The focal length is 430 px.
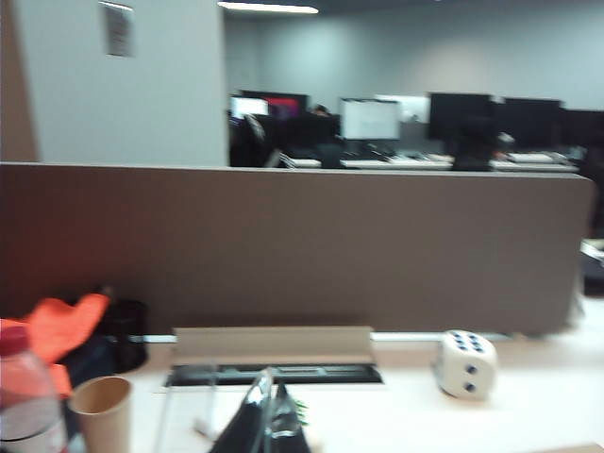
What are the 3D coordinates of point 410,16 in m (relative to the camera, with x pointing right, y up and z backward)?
(0.670, 1.416, -2.887)

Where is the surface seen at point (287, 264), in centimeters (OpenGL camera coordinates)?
(-4.3, -7.0, -80.8)

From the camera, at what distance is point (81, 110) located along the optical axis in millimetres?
1209

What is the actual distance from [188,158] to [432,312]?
918mm

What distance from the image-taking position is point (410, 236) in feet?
2.652

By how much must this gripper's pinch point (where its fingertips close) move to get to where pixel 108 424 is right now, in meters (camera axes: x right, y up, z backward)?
(-0.239, -0.204, -0.435)

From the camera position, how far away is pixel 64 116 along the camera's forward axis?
1.189 metres

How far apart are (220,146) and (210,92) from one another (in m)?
0.171

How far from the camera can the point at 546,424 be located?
0.656 meters

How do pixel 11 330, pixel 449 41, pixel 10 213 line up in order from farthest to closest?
1. pixel 449 41
2. pixel 10 213
3. pixel 11 330

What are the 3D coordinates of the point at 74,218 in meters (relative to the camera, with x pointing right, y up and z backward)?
(-0.413, 0.016, -0.755)

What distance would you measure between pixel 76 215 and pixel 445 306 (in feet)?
2.335

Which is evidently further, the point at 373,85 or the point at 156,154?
the point at 373,85

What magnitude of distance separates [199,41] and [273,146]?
672mm

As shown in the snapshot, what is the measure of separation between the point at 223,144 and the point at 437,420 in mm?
1079

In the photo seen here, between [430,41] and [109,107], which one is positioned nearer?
[109,107]

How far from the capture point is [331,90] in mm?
3013

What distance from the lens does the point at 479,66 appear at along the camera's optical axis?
116.62 inches

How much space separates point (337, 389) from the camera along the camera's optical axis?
0.724 m

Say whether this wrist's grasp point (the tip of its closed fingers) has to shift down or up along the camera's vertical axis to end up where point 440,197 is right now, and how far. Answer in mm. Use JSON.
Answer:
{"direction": "up", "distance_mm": 93}

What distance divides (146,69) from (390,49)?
210.1 centimetres

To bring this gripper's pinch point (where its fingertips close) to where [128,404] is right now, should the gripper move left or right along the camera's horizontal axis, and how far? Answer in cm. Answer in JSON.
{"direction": "left", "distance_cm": 22.4}

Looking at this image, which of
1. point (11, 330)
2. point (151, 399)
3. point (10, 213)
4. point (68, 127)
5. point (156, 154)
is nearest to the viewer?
point (11, 330)

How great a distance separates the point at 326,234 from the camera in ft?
2.611

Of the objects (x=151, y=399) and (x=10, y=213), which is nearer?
(x=151, y=399)

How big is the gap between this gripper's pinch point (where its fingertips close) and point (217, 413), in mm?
614

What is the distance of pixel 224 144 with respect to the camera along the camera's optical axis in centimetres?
143.5
